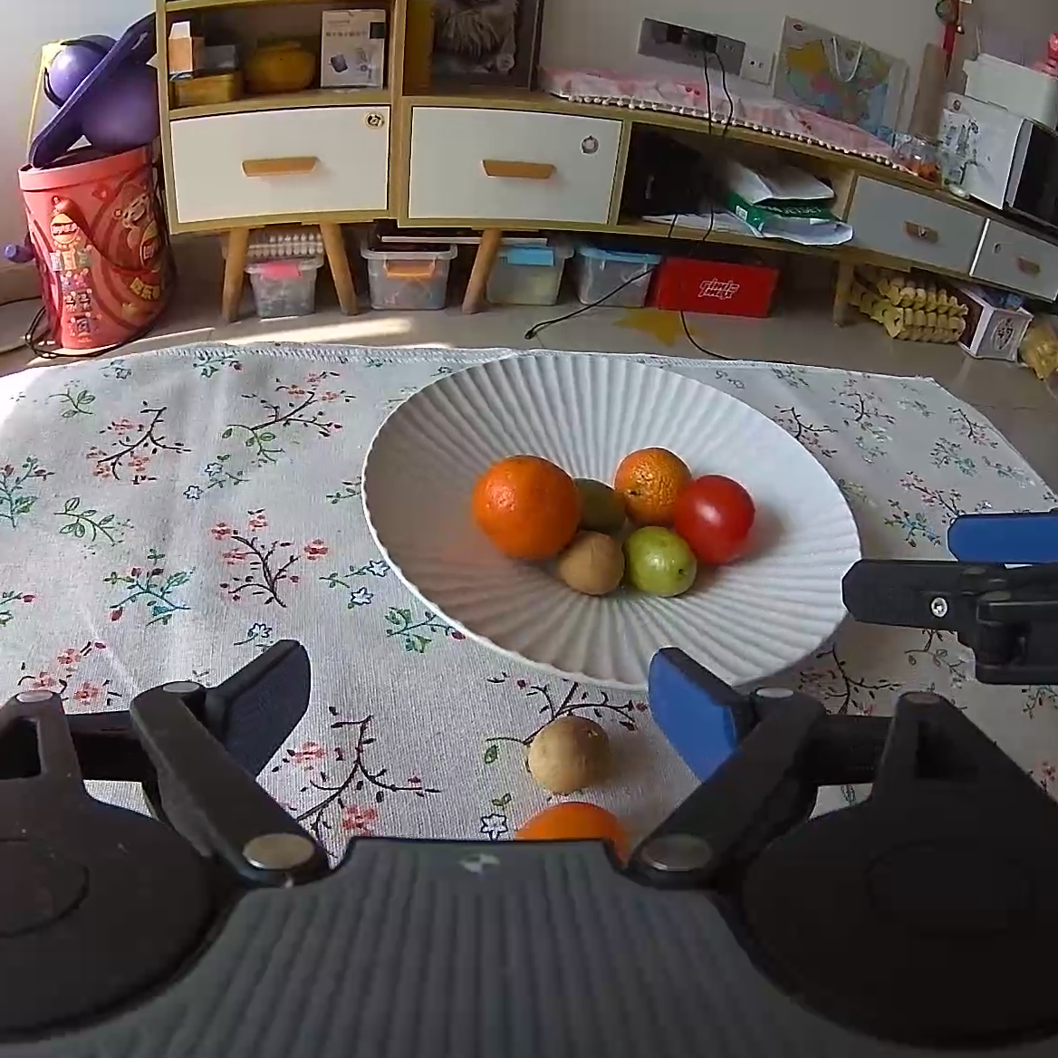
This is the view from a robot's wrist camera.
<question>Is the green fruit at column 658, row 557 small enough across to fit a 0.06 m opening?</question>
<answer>yes</answer>
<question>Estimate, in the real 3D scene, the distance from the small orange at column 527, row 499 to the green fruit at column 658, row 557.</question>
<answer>0.057 m</answer>
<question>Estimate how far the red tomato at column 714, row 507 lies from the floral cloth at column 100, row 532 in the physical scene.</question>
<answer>0.262 m</answer>
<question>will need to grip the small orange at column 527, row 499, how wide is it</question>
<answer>0.041 m</answer>
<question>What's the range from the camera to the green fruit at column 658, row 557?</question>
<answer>0.253 m</answer>
